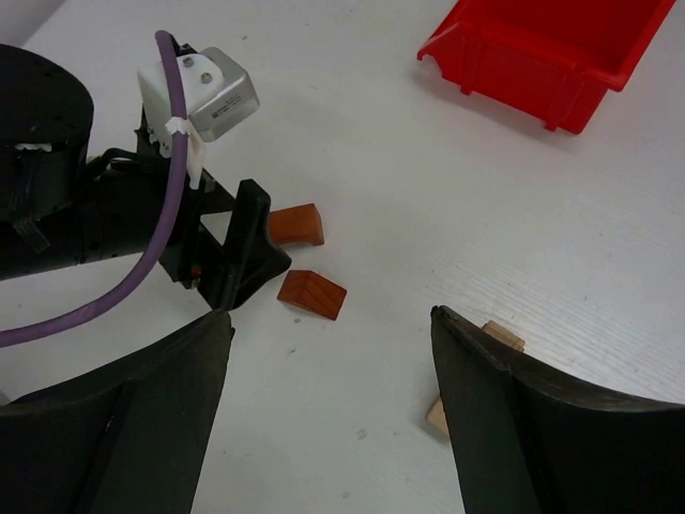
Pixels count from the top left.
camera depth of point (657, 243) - 13.6in
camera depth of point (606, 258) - 13.7in
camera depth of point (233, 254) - 10.8in
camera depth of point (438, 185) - 15.5in
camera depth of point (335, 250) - 15.3in
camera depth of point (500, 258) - 14.3in
